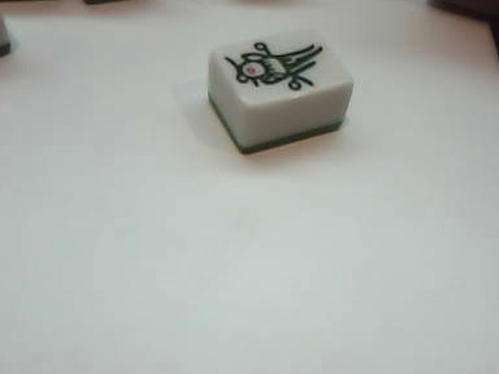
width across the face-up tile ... 5 centimetres
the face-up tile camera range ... 20 centimetres
